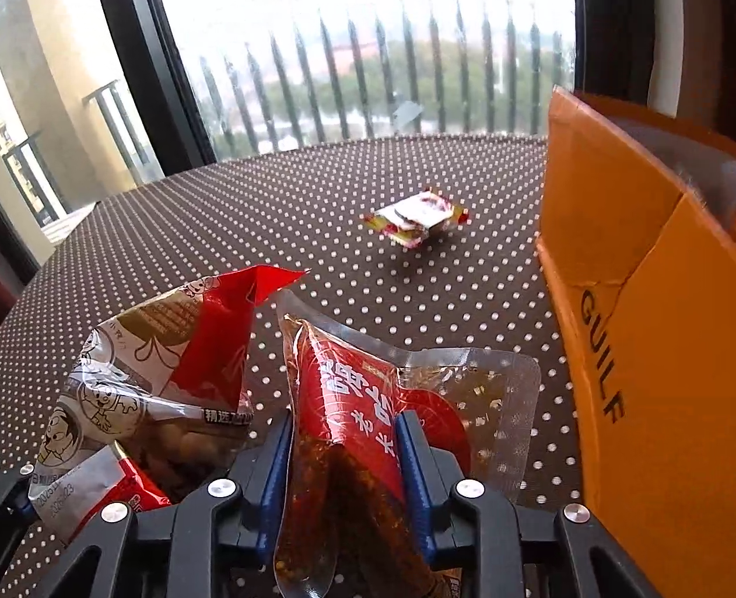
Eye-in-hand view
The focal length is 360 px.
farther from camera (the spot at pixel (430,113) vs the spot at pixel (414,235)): the spot at pixel (430,113)
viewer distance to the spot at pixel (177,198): 16.3 inches
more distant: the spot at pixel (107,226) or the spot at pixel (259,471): the spot at pixel (107,226)
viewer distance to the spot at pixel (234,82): 21.4 inches
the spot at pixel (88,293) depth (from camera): 11.9 inches
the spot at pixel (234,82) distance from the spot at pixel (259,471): 26.5 inches
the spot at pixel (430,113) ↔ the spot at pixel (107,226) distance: 22.2 inches
